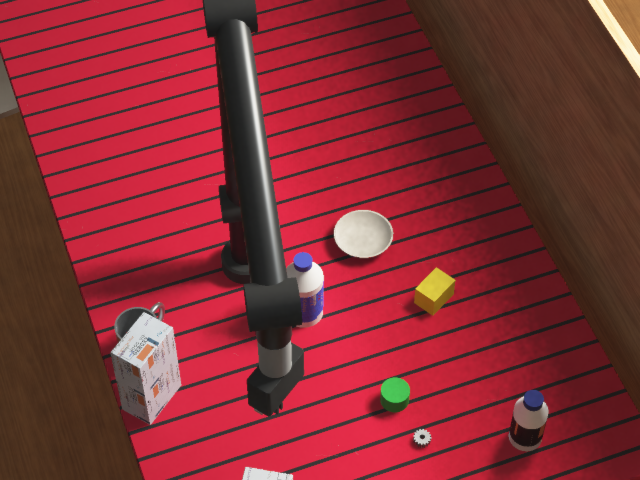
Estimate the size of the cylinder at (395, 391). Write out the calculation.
Physical size ≈ 5.2 cm
Edges: (395, 378), (395, 411)
Size in pixels = 411 − 378 = 33 px
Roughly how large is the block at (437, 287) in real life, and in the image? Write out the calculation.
Physical size ≈ 7.0 cm
Edges: (419, 306), (449, 276)
Size in pixels = √((449 − 419)² + (306 − 276)²) = 42 px
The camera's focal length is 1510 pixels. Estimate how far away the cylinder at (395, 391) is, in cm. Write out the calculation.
Depth = focal length × physical size ÷ size in pixels = 1510 × 5.2 ÷ 33 = 237.9 cm
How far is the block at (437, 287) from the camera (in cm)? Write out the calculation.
Depth = focal length × physical size ÷ size in pixels = 1510 × 7.0 ÷ 42 = 251.7 cm
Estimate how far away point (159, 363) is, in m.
2.31
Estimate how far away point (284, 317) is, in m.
1.93
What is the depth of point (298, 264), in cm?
238.7
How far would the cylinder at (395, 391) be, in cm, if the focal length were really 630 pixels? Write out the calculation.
Depth = focal length × physical size ÷ size in pixels = 630 × 5.2 ÷ 33 = 99.3 cm
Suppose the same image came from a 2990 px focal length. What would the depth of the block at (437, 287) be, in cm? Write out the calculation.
Depth = focal length × physical size ÷ size in pixels = 2990 × 7.0 ÷ 42 = 498.3 cm
